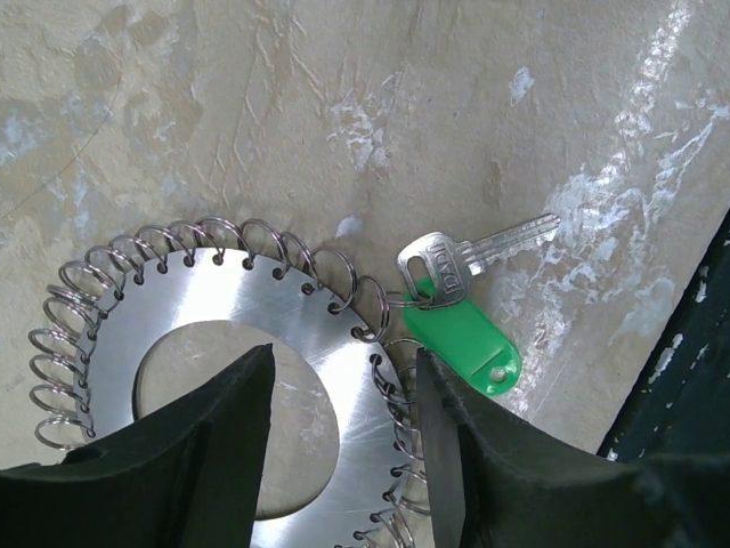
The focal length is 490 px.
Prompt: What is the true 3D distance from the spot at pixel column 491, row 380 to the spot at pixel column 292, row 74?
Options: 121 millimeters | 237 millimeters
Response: 121 millimeters

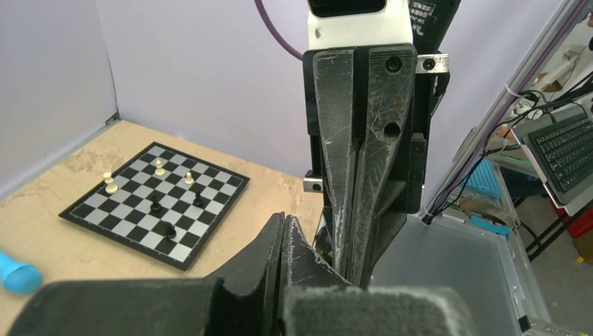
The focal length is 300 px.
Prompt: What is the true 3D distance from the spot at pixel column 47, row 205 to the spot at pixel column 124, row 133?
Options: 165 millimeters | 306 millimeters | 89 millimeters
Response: 306 millimeters

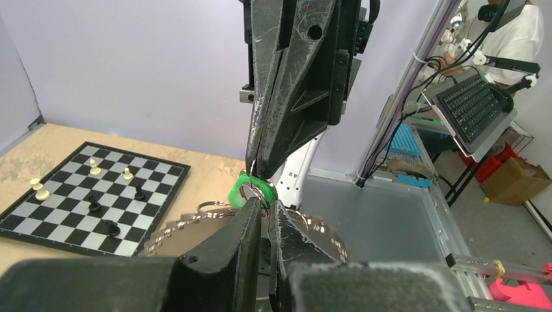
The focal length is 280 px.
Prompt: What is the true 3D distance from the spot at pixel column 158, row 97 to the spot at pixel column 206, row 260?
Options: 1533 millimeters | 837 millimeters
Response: 837 millimeters

